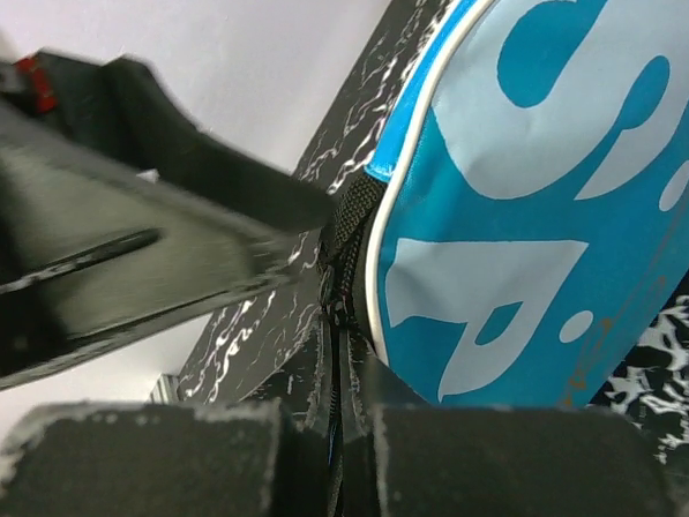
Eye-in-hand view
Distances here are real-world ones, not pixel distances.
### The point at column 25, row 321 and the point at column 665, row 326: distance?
My estimate is 31.5 cm.

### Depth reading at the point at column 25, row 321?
The camera is 11.9 cm from the point at column 25, row 321.

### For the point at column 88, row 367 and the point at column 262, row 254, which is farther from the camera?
The point at column 88, row 367 lies farther out.

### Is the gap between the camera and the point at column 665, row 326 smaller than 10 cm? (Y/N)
N.

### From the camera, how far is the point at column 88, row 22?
49.7 cm, roughly.

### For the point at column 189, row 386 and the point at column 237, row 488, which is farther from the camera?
The point at column 189, row 386 is further.

